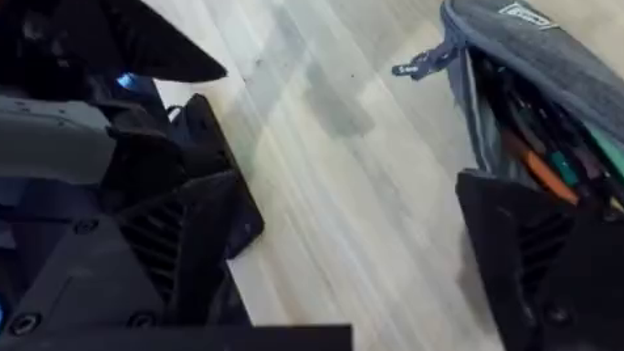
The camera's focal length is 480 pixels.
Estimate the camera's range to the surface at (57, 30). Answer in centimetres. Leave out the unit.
30

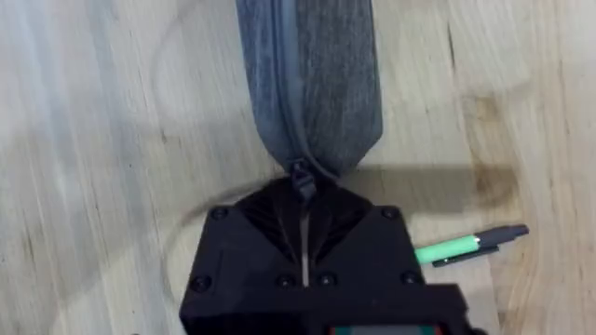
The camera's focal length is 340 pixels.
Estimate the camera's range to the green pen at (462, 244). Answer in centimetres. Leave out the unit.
22

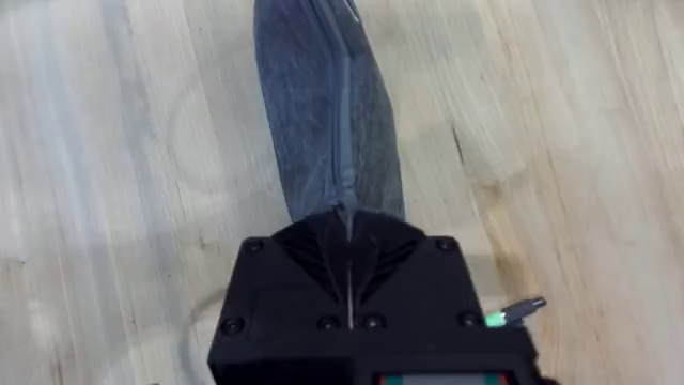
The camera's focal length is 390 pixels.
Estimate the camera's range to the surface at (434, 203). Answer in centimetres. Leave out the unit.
30

